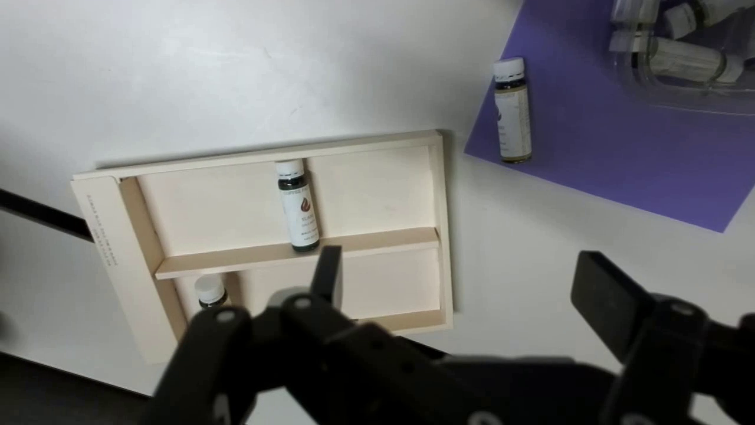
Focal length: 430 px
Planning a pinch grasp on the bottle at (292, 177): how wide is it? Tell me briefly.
Just about 0.023 m.
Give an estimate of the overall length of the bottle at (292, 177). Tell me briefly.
It's about 0.077 m long.
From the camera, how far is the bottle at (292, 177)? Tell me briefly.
That's 0.340 m.
